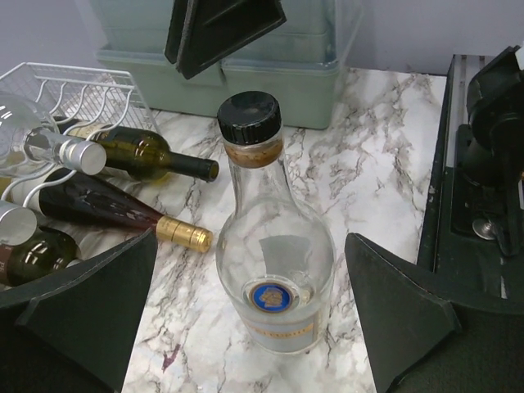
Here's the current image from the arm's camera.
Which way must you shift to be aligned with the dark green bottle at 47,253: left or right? Left.
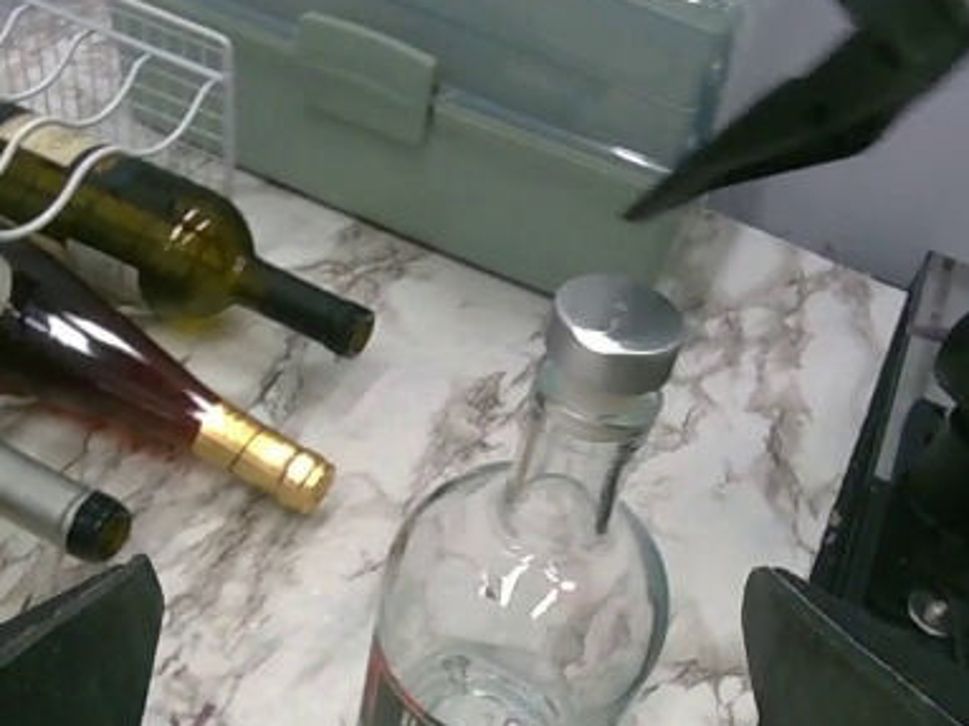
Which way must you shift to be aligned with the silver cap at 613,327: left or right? Right.
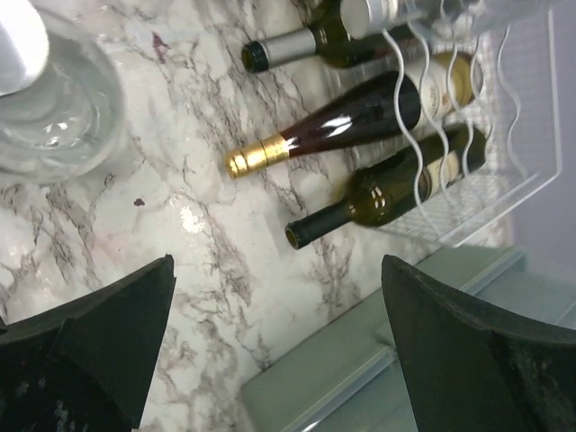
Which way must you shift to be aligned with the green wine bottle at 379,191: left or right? Right.
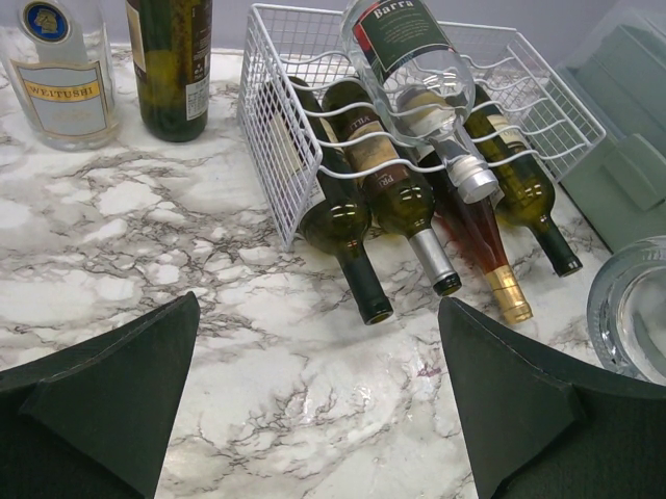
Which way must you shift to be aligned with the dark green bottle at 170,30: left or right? Left.
